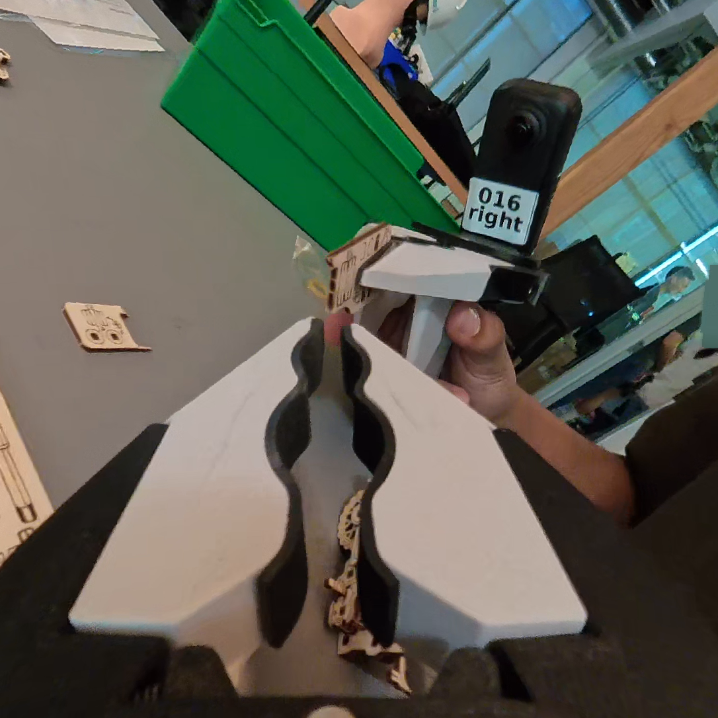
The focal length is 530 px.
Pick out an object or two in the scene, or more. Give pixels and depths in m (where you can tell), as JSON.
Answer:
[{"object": "gear", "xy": [352, 586]}, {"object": "green bin", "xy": [290, 129], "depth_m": 0.415}]

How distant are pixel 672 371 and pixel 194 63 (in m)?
1.691

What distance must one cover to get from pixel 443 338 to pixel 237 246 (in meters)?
0.161

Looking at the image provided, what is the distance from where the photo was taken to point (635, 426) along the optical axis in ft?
9.175

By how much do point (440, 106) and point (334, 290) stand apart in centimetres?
155.9

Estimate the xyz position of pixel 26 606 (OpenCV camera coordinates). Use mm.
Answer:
(-41, 31, 63)

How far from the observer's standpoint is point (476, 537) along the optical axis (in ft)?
0.245

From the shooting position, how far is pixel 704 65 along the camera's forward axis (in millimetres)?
2436

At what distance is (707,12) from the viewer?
3.495m

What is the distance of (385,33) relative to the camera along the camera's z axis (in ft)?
5.159

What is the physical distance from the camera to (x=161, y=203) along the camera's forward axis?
0.309 m

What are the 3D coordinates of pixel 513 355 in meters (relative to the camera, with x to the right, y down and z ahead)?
(0.677, -0.007, 2.381)

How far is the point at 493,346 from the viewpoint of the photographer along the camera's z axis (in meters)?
0.254

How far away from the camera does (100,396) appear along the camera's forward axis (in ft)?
0.615
